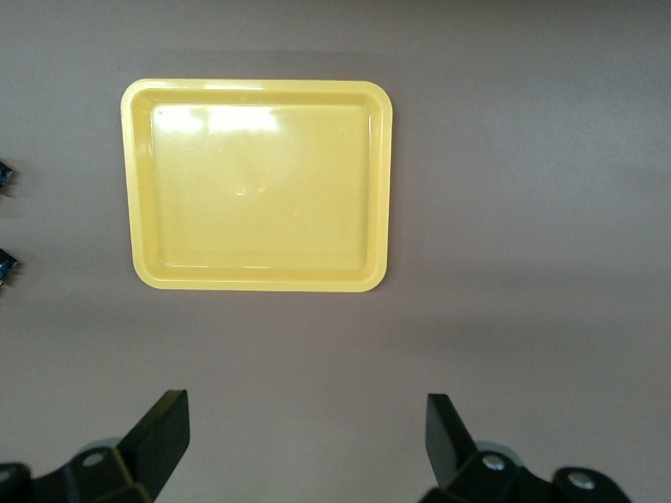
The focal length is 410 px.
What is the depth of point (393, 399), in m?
0.60
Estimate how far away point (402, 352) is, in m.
0.58
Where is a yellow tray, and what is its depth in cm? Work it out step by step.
Location: (257, 178)
Endpoints: (127, 184), (388, 186)
Apparent size = √((388 - 127)² + (186 - 184)²) = 261 px
Real size ≈ 33.4 cm
Distance = focal length × real size / apparent size = 410 × 33.4 / 261 = 52.5 cm
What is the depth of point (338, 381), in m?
0.59
